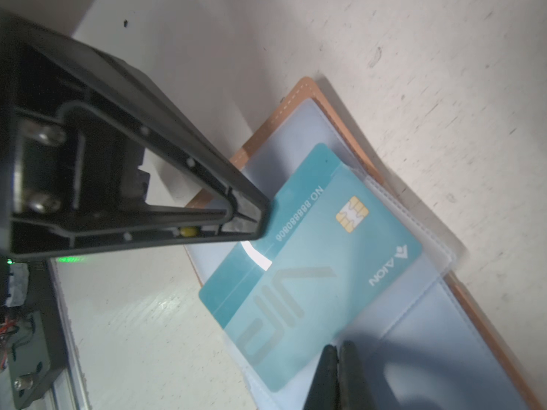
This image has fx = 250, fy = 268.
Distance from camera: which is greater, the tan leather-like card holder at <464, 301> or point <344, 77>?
point <344, 77>
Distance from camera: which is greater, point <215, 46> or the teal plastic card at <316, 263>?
point <215, 46>
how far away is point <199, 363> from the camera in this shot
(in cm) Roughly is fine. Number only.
14
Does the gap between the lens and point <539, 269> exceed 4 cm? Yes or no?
Yes
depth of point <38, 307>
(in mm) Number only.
232
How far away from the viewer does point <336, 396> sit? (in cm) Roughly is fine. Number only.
7
